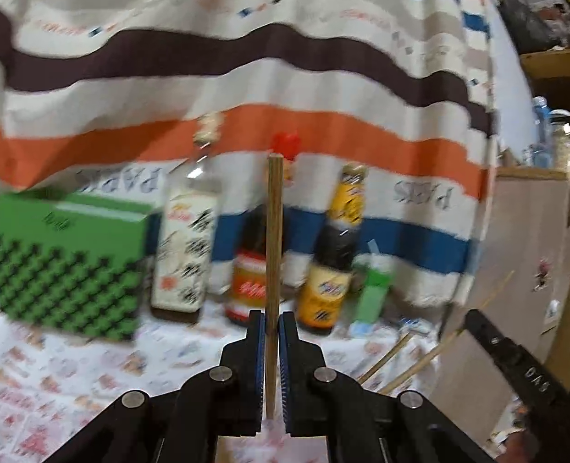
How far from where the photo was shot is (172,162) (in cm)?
36.3

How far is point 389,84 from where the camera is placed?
0.382m

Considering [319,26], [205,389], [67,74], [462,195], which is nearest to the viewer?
[205,389]

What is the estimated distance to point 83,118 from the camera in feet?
0.790

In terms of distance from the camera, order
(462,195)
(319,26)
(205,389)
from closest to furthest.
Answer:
(205,389) → (319,26) → (462,195)

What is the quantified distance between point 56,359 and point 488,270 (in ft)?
2.195

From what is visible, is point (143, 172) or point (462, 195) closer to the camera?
point (143, 172)

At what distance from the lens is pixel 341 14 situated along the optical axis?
336 millimetres

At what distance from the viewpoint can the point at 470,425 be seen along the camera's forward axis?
34.0 centimetres

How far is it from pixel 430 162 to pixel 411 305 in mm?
300

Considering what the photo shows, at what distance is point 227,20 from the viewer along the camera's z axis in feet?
1.066

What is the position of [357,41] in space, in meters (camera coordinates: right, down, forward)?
(0.112, -0.283, 0.339)

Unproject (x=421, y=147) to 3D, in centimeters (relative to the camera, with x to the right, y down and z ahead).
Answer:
(23.1, -14.3, 42.3)

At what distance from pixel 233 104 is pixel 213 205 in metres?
0.141

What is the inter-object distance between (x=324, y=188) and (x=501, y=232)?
0.338m

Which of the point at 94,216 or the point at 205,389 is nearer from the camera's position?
the point at 205,389

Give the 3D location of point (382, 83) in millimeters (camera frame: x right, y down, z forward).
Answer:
(152, -229, 373)

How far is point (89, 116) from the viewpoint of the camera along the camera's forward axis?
0.802ft

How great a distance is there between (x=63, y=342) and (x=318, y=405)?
31.6 centimetres

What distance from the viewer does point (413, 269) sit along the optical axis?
404mm

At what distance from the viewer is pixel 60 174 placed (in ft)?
0.917

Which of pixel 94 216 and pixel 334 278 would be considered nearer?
pixel 94 216

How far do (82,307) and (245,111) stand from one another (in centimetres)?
29.5
